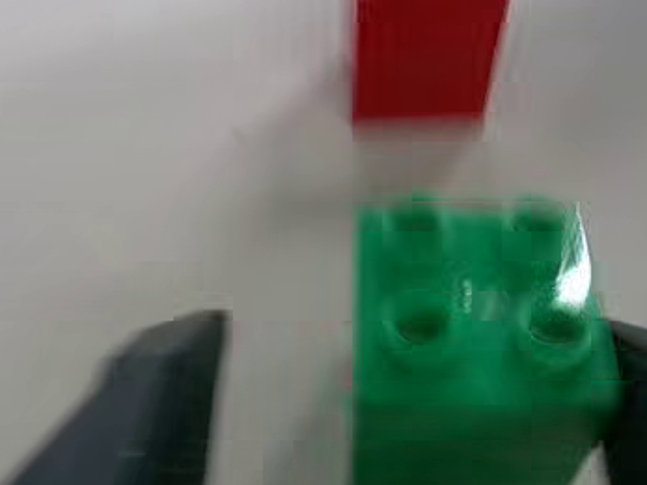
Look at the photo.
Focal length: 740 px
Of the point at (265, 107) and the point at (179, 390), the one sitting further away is the point at (265, 107).
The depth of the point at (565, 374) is eight centimetres.
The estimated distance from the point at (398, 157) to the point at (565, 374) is nine centimetres.
